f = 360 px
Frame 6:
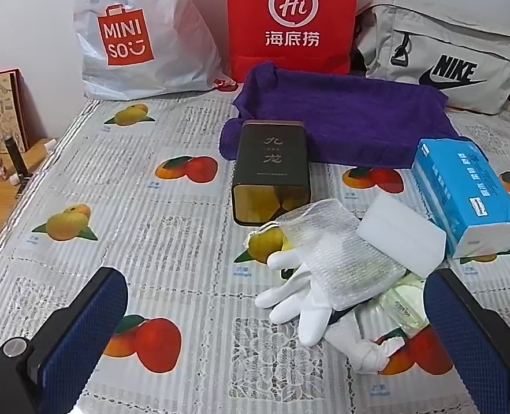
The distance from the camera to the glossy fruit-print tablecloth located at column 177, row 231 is 0.388 meters.
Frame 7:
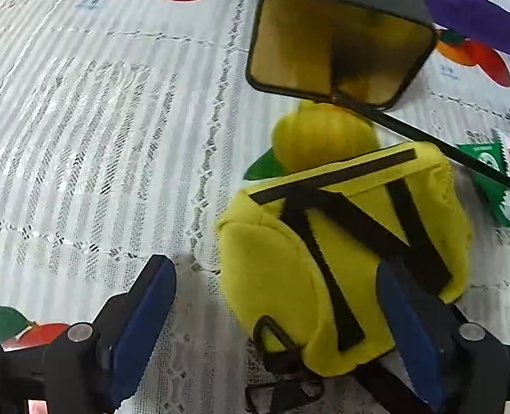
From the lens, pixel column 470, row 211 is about 0.160 meters away.
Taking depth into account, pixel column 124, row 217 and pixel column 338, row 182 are 0.082 meters apart.
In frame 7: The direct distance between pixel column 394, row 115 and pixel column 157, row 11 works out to 0.152 meters.
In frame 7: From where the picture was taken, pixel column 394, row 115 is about 0.178 meters away.
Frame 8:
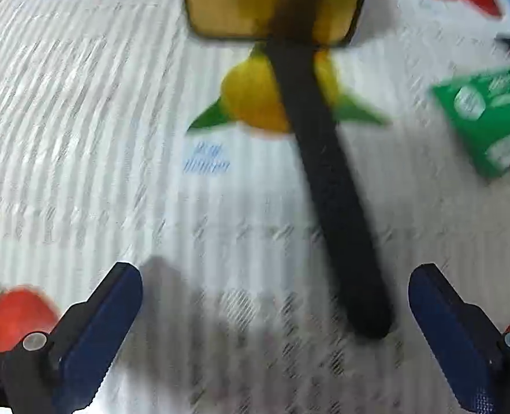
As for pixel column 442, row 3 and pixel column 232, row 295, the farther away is pixel column 442, row 3.
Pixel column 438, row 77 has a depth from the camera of 0.158 meters.
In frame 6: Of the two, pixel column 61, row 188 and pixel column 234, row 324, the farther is pixel column 61, row 188.
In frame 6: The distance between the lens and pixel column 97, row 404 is 0.247 meters.
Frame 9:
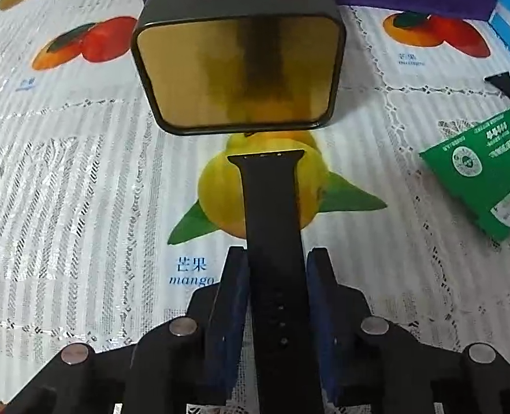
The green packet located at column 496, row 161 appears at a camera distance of 0.143 meters.
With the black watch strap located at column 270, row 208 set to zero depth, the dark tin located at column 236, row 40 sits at -0.022 meters.
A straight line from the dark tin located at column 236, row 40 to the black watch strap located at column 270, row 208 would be 0.065 meters long.
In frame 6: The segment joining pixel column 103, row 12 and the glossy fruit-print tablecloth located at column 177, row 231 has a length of 0.362 meters.
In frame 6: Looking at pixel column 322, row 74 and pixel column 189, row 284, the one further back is pixel column 322, row 74.
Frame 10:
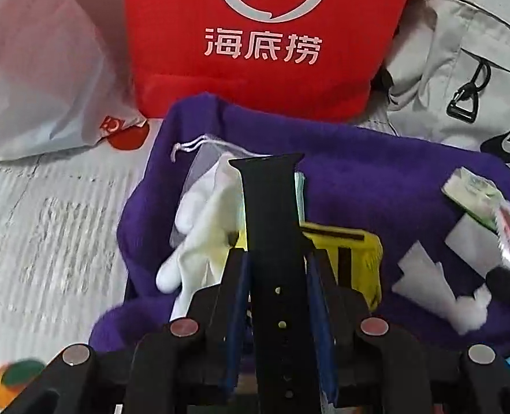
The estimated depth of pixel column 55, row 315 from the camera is 0.214 meters.
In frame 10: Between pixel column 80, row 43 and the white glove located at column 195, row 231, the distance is 0.181 meters.
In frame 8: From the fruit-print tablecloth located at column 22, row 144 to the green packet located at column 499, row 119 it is 0.235 meters.
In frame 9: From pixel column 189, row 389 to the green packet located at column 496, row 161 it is 0.162 meters.
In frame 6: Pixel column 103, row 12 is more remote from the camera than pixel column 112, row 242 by 0.081 meters.
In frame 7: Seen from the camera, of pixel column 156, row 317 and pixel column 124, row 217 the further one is pixel column 124, row 217.
